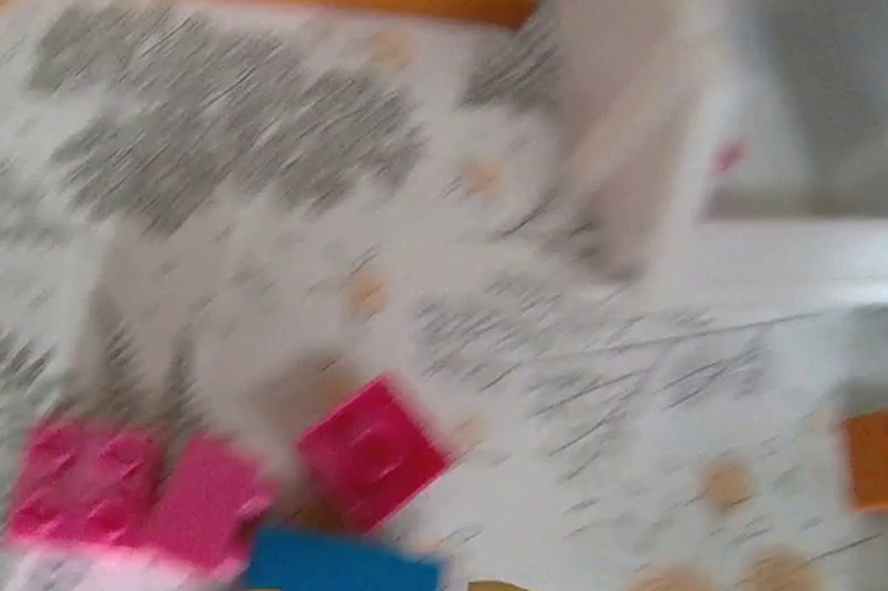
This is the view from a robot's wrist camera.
Tell me how wide the pink lego at (371,456) is.

roughly 3.1 centimeters

Determine the distance from the pink lego at (371,456) to the small blue brick at (324,573).

roughly 3.5 centimeters

Please tell me the depth of the pink lego at (371,456) as seen from the camera.

roughly 19.0 centimeters

If I'm looking through this camera, how far away is the small blue brick at (324,573)?

roughly 16.8 centimeters

